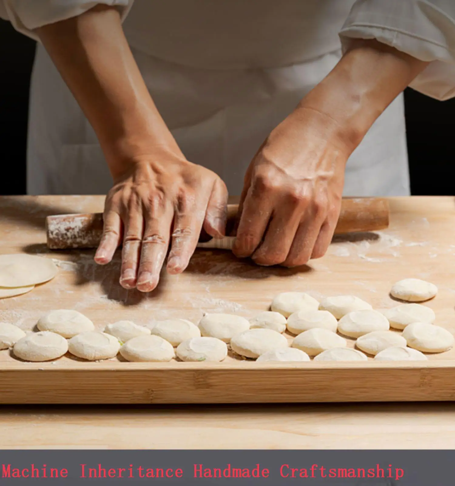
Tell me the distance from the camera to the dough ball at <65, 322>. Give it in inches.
About 29.5 in from the camera.
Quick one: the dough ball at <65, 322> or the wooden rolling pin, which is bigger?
That would be the wooden rolling pin.
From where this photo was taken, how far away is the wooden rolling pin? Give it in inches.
The camera is 35.8 in from the wooden rolling pin.
